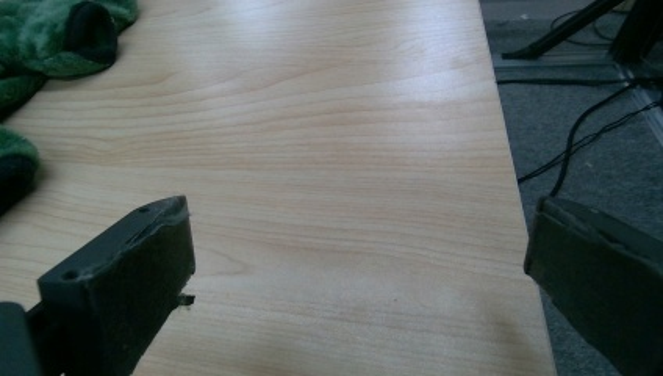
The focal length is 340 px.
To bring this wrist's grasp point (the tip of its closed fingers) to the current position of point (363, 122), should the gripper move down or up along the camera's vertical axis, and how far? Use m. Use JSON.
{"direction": "up", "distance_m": 0.042}

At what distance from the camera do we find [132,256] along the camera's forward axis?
0.212ft

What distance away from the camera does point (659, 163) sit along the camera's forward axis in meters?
0.95

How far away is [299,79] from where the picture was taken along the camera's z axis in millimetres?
206

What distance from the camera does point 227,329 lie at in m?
0.12

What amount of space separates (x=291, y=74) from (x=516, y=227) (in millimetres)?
152

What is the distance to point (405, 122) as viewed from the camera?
17.0 centimetres

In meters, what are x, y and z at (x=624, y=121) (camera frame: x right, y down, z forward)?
(0.924, -0.211, 1.056)

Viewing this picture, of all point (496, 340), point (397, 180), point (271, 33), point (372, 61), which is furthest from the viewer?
point (271, 33)

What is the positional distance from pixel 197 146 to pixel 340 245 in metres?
0.10

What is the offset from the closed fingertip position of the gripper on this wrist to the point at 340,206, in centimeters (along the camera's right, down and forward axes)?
(-0.5, -0.1, 3.2)

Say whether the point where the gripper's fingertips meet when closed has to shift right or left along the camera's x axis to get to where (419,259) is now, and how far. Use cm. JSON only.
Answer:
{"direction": "right", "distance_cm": 2.4}

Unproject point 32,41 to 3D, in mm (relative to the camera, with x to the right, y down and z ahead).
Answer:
(-202, -100, 229)

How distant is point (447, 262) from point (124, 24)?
32.3cm

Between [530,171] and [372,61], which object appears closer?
[372,61]

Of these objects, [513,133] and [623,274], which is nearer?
[623,274]

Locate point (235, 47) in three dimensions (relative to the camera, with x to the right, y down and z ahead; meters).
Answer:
(-0.068, -0.101, 0.242)

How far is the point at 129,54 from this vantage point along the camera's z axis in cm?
25.9

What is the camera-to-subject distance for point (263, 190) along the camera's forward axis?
0.15m

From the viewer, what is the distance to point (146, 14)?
304 millimetres

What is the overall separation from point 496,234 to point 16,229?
8.43 inches

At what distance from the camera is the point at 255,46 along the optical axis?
0.785ft

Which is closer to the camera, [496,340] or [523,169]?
[496,340]

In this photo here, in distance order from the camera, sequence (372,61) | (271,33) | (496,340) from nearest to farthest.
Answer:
(496,340)
(372,61)
(271,33)

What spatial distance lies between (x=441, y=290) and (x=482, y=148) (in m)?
0.07

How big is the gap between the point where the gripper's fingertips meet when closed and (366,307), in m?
0.03

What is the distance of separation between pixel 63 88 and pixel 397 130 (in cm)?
23.9
